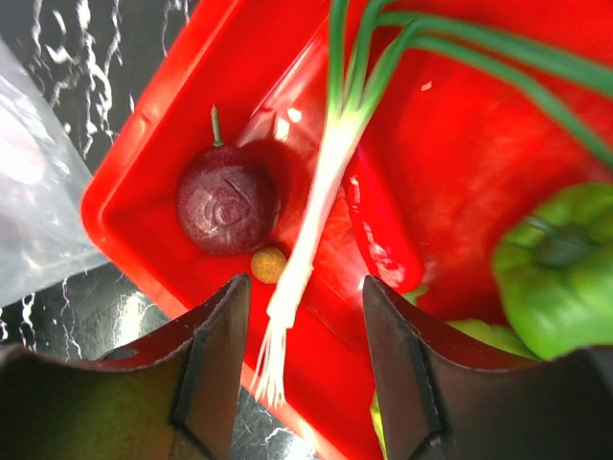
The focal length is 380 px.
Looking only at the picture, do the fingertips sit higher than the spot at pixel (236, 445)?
yes
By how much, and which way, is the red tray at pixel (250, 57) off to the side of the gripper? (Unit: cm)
2.6 cm to the left
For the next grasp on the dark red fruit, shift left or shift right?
left
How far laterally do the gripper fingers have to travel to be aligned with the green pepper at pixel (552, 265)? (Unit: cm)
10.6 cm to the right
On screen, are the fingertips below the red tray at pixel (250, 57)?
yes
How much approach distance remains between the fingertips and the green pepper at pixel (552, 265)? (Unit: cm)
~1.1 cm
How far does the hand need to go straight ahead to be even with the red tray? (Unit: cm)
~9.5 cm
